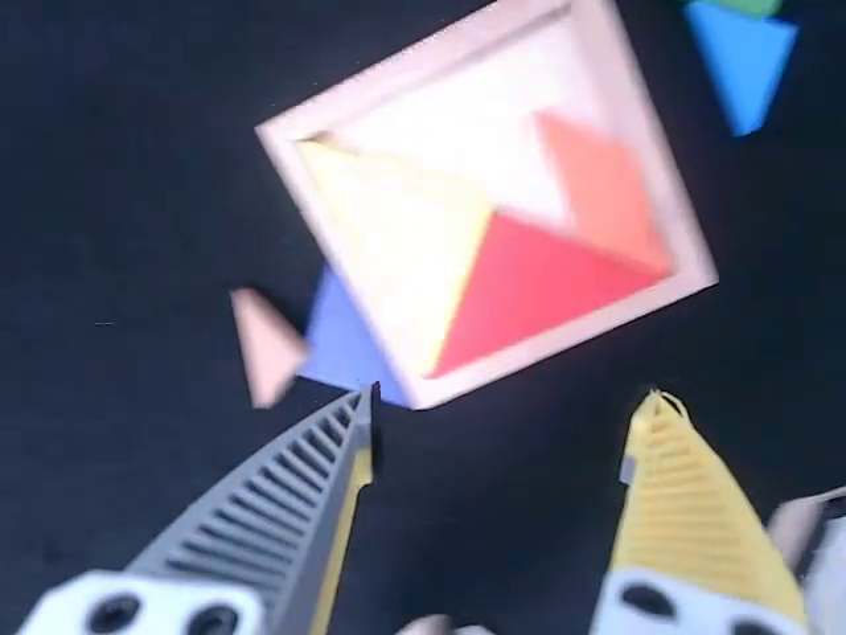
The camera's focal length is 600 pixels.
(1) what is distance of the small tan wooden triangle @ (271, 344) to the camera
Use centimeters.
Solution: about 22.7 cm
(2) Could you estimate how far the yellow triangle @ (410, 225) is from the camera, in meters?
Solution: about 0.213 m
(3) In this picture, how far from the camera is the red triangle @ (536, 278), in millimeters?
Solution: about 220 mm
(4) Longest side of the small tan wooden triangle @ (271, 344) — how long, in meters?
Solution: about 0.040 m
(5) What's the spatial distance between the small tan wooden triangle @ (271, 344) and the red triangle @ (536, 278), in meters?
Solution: about 0.102 m
